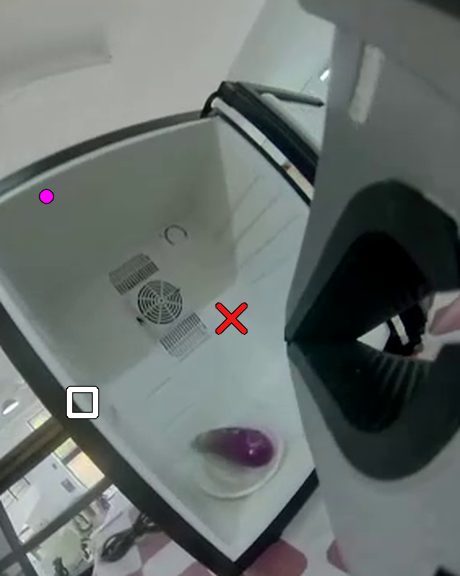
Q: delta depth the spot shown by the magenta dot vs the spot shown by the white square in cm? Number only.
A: 8.0
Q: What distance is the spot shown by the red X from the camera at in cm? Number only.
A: 50.3
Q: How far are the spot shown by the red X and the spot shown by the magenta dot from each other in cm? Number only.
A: 38.1
